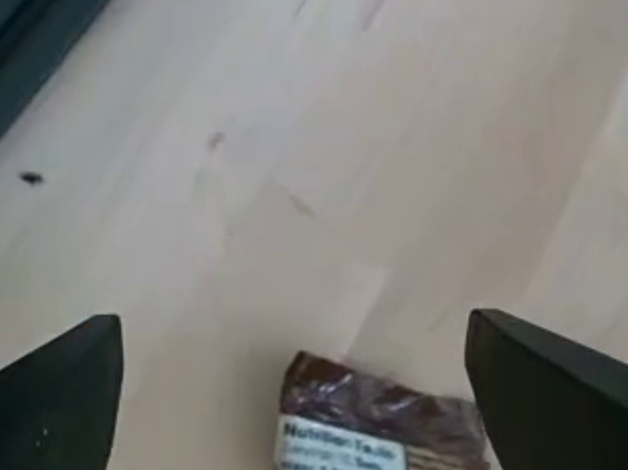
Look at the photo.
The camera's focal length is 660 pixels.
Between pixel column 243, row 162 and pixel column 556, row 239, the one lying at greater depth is pixel column 556, row 239.
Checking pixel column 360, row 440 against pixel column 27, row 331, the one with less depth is pixel column 27, row 331.
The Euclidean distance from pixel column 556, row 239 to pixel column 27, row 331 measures 17cm.
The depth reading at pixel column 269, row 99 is 18cm.
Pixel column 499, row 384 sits 10cm from the camera.
